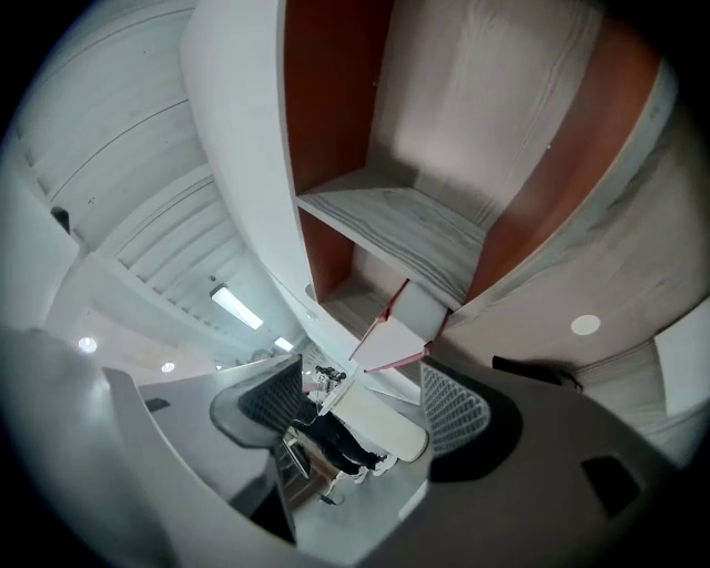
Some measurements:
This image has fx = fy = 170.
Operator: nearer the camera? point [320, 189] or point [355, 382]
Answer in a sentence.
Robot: Of point [320, 189] and point [355, 382], the camera is closer to point [320, 189].
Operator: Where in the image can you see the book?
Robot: [398, 332]
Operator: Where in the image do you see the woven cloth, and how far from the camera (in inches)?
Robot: This image doesn't seem to have a woven cloth in it.
